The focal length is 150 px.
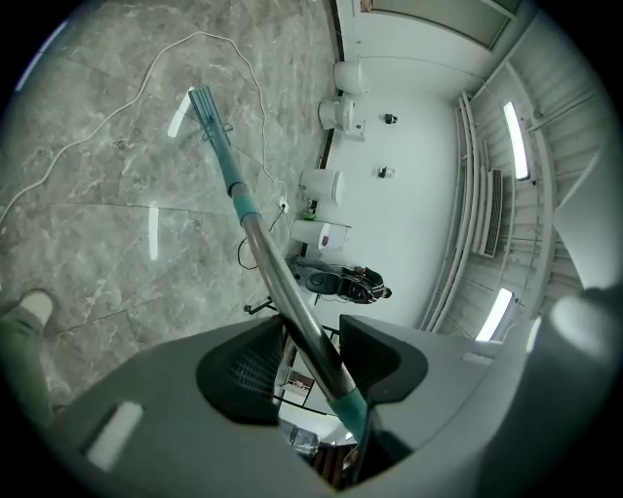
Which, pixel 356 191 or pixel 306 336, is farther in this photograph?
pixel 356 191

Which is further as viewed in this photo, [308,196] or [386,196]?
[386,196]

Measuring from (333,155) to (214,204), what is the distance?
2369mm

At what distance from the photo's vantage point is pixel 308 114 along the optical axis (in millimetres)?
1335

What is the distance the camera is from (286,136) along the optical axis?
1106mm

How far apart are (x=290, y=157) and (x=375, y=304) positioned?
258.0 cm

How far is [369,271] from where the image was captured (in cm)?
190.2

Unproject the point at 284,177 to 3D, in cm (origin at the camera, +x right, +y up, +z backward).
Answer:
(-26.2, 68.6, -131.8)

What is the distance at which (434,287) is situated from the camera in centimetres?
213.0

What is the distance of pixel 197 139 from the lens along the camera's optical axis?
1.490 ft

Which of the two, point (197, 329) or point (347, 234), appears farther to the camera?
point (347, 234)

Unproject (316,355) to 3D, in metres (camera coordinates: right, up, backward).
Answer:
(0.003, -0.067, -0.081)

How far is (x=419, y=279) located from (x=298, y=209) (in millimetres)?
2316

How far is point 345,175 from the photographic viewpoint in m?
2.332

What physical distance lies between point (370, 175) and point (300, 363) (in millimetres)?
4122

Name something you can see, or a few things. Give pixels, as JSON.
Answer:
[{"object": "metal pole", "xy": [255, 233]}]

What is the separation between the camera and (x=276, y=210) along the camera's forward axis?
1.363 metres

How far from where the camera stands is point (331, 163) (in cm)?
236.1
